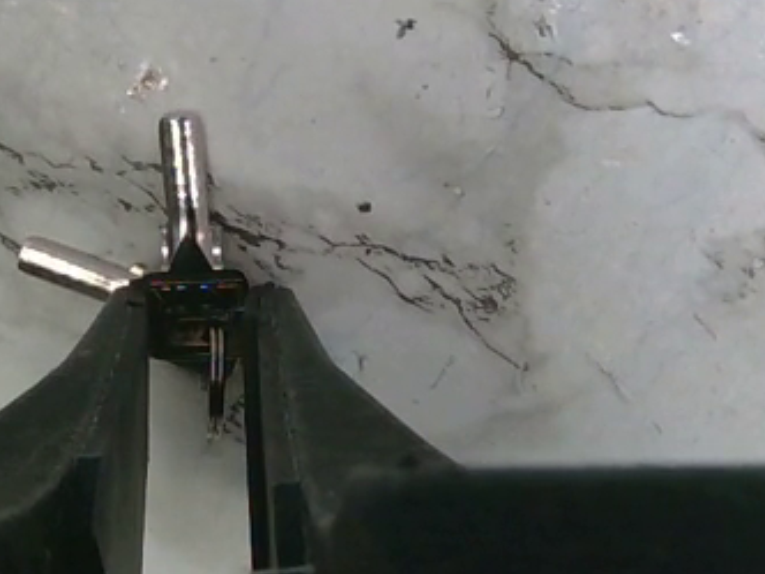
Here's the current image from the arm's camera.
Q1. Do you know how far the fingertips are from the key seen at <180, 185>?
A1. 0.022 m

